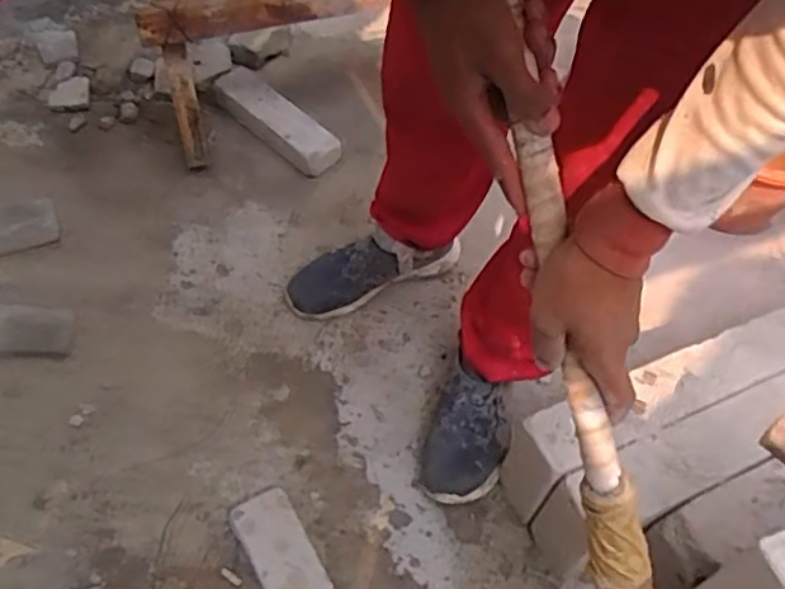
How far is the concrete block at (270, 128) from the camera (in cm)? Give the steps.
Edge pixels: (220, 77), (332, 166)
Actual size ≈ 26.7 cm
Size in pixels = √((332 − 220)² + (166 − 77)²) = 143 px
Focal length ≈ 750 px
Distance from the camera = focal length × actual size / size in pixels = 750 × 26.7 / 143 = 140.0 cm
